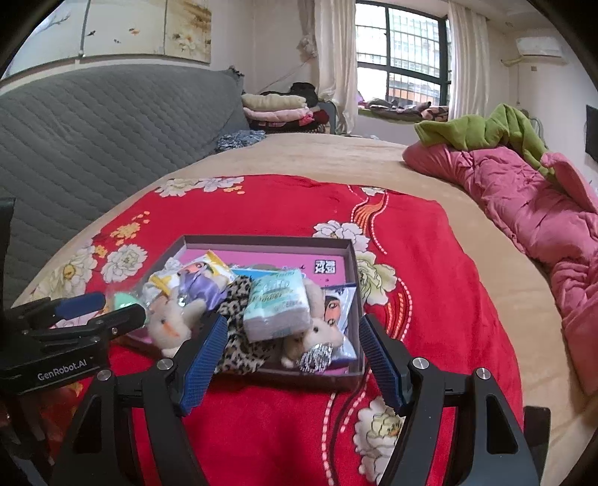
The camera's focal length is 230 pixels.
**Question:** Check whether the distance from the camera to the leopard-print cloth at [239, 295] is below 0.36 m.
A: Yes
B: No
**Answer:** A: Yes

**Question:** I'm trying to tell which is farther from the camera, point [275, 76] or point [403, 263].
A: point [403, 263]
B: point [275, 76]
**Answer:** B: point [275, 76]

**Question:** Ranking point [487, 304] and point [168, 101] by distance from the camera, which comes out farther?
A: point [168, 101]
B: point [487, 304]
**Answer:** A: point [168, 101]

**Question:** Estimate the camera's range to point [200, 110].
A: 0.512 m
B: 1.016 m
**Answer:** B: 1.016 m

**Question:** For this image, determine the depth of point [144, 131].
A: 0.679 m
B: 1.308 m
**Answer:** A: 0.679 m

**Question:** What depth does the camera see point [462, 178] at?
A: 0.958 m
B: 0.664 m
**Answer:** B: 0.664 m

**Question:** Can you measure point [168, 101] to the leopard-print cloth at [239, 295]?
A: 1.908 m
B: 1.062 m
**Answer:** B: 1.062 m

